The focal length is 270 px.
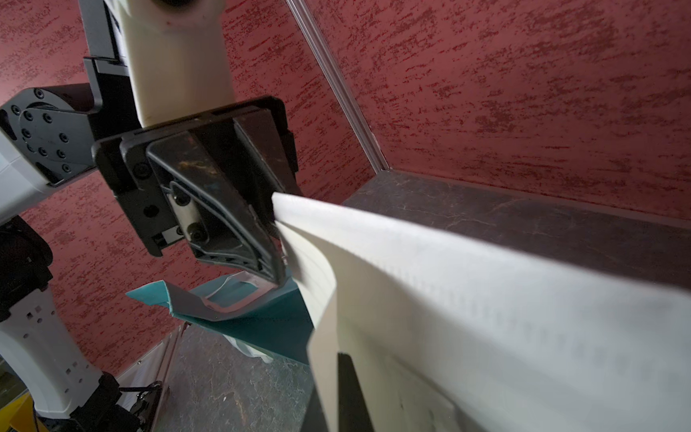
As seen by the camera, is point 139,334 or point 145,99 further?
point 139,334

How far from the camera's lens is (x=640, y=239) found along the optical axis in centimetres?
29.8

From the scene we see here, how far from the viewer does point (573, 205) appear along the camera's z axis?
37.1cm

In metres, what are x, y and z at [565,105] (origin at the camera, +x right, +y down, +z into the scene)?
(0.254, -0.120, 0.331)

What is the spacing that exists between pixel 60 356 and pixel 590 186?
0.76 m

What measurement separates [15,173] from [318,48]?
2.164 feet

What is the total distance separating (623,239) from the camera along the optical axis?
30.7cm

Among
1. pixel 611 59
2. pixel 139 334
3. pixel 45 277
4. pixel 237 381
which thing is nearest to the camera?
pixel 611 59

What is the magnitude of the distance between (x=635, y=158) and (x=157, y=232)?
1.485ft

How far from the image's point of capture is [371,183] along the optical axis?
30.92 inches

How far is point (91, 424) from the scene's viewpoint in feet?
1.30

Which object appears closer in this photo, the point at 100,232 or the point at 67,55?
the point at 67,55

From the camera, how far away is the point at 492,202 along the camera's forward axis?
0.46m

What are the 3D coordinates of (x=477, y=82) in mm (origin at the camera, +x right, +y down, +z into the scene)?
(192, -181, 409)

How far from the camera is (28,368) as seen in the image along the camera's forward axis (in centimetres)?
33.0

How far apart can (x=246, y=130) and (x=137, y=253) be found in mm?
737

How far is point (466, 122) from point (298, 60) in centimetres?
47.5

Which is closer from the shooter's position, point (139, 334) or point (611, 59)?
point (611, 59)

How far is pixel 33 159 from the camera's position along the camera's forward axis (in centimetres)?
20.0

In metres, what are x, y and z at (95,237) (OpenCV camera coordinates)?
(-0.617, 0.049, 0.628)

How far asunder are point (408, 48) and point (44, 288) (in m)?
0.64

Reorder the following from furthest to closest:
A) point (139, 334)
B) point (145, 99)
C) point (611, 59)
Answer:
point (139, 334) → point (611, 59) → point (145, 99)

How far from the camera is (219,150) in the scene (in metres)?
0.14
